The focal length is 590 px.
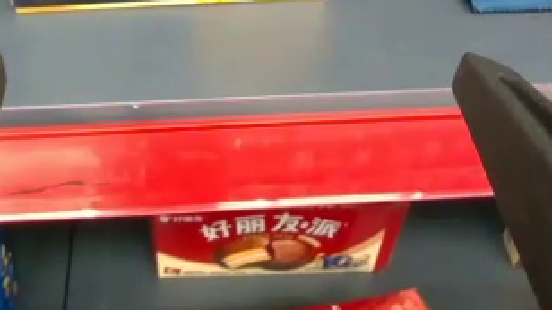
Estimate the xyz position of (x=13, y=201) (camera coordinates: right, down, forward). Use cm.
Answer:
(-11.5, 2.1, 24.6)

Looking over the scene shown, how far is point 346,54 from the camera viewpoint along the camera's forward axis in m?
0.289

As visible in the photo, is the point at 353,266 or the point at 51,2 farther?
the point at 353,266

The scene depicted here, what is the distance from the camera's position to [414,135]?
0.271 meters

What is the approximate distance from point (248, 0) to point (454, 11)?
0.111m

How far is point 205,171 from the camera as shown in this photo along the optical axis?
25.9 centimetres

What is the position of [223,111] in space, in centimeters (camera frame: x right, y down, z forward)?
(-2.4, -1.9, 25.9)

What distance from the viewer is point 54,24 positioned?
291mm

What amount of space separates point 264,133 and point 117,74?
74 mm

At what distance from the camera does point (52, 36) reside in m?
0.282

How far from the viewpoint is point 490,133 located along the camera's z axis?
0.119 metres

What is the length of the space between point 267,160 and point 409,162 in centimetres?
6.4

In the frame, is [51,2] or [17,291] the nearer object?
[51,2]

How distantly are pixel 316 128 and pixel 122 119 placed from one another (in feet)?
0.279

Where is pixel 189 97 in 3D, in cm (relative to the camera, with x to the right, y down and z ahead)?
(-3.9, -2.5, 25.6)

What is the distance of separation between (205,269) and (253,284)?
55 millimetres

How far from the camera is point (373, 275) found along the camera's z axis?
686 millimetres

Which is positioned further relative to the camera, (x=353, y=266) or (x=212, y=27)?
(x=353, y=266)

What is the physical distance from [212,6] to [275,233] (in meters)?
0.357

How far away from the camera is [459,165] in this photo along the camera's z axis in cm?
28.1

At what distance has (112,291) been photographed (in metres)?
0.628
